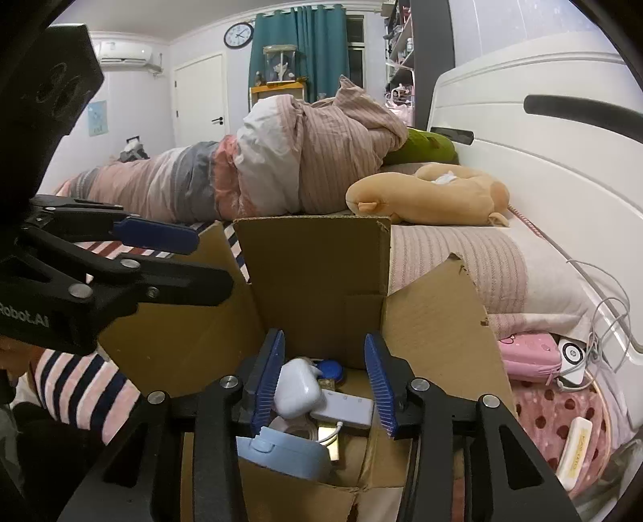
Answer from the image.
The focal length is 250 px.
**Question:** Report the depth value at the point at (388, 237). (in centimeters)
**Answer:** 17.6 cm

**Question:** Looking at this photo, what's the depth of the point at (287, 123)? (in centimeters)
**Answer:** 51.4 cm

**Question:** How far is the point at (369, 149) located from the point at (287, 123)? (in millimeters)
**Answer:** 211 mm

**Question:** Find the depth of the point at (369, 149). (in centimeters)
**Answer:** 54.9 cm

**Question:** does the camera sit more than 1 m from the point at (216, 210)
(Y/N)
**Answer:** N

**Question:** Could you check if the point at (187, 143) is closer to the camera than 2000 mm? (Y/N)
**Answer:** N

